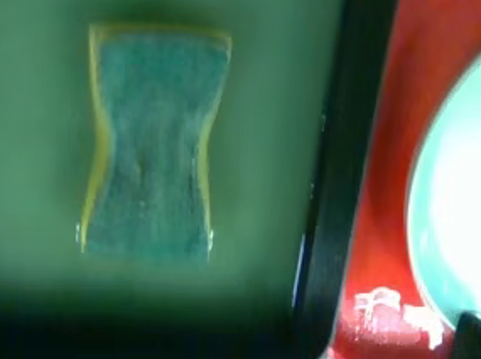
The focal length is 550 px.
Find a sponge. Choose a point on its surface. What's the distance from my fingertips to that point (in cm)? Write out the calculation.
Where the fingertips would meet: pixel (180, 346), depth ≈ 9.5 cm
Sponge: pixel (159, 64), depth ≈ 21.0 cm
Forward = object depth − fingertip depth = 21.0 − 9.5 = 11.5 cm
Right of the fingertips ≈ -0.9 cm
Down from the fingertips ≈ -6.7 cm
Total distance = √(forward² + right² + down²) = √(11.5² + (-0.9)² + (-6.7)²) = 13.3 cm
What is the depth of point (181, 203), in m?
0.225
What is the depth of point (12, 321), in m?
0.256
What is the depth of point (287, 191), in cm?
25.4
